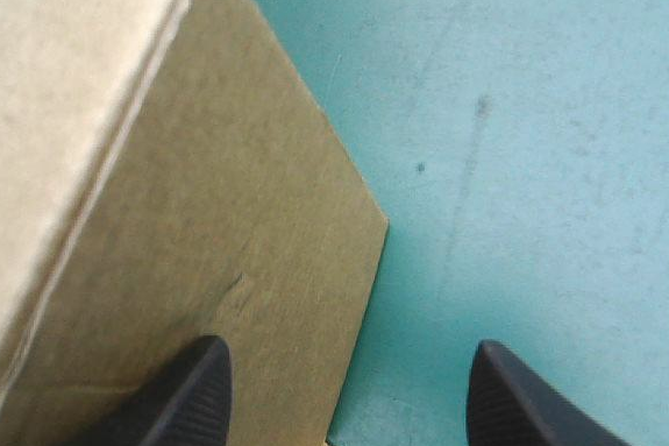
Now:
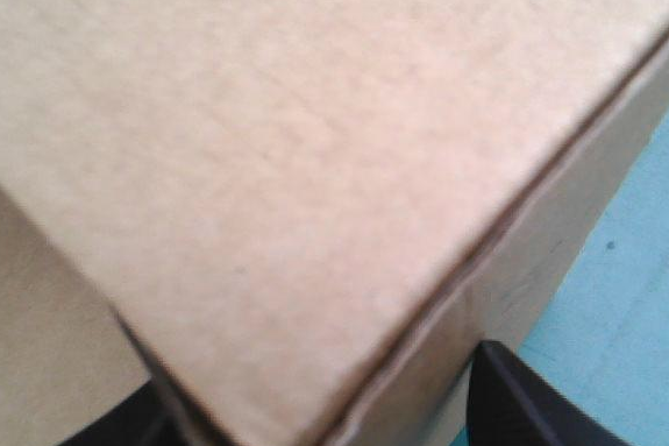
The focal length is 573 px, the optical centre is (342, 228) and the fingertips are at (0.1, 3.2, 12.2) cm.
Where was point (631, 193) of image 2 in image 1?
[423, 114]
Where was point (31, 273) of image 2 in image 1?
out of view
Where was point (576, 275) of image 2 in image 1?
[402, 204]
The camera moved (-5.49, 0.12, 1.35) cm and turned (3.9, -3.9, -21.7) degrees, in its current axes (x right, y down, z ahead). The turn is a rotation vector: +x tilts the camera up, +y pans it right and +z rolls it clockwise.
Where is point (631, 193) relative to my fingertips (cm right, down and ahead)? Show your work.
In image 1: (423, 114)
Lens distortion: small
Corrected for the turn = (423, 114) rotated by (-3.9, 3.9, 21.7) degrees = (491, 197)
Disparity in x = 491 - 631 = -140 px
Pixels from centre = 491 - 342 = 149 px
Depth = (focal length × move right - pixels from centre × move ahead) / disparity = (573 × (-5.49) - 149 × 1.35) / (-140) = (-3145.77 - 201.15) / (-140) = -3346.92 / (-140) = 23.9 cm
Right of the camera ≈ 11.9 cm
Down from the camera ≈ -1.4 cm
From the fingertips = (right, down, depth) - fingertips = (11.9, -1.4, 23.9) - (0.1, 3.2, 12.2) = (11.8, -4.6, 11.7) cm
If I closed now, would that point be between the fingertips? no
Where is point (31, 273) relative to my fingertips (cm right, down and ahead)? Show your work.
In image 1: out of view, so can't triangulate
Estimated depth ≈ 29.4 cm
Right of the camera ≈ -15.7 cm
Down from the camera ≈ 2.3 cm
From the fingertips = (right, down, depth) - fingertips = (-15.7, 2.3, 29.4) - (0.1, 3.2, 12.2) = (-15.8, -0.9, 17.2) cm
If I closed now, would that point be between the fingertips? no
